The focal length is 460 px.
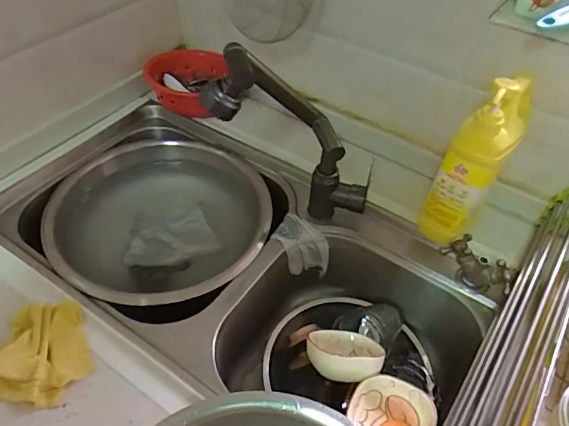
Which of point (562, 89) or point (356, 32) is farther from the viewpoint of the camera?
point (356, 32)

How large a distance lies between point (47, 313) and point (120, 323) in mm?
88

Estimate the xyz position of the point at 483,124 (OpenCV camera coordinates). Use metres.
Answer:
(0.234, -0.104, 0.551)

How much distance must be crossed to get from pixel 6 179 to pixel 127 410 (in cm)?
44.2

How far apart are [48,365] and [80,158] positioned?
0.390 meters

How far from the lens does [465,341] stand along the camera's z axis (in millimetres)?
738

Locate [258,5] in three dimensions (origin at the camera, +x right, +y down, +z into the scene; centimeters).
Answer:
(-4.4, -34.6, 76.7)

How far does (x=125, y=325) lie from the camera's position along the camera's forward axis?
582 millimetres

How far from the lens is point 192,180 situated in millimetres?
837

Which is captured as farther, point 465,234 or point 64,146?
point 64,146

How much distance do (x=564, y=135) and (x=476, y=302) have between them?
264 millimetres

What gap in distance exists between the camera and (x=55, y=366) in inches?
20.55

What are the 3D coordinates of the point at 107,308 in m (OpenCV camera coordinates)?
(-0.230, 0.124, 0.593)

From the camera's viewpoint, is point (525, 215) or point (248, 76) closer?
point (248, 76)

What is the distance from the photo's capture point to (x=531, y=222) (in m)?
0.726

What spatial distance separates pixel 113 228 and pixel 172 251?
175mm

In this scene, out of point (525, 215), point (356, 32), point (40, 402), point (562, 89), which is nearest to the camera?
point (40, 402)

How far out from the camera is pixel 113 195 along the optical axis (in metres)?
0.796

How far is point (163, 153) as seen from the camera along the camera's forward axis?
2.764ft

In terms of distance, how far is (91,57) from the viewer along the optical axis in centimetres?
79.7

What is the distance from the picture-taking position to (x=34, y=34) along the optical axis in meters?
0.704

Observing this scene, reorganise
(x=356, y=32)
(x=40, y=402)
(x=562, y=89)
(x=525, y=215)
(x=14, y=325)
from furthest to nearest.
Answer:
(x=356, y=32) > (x=525, y=215) > (x=562, y=89) > (x=14, y=325) > (x=40, y=402)

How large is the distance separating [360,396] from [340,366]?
4.1 cm
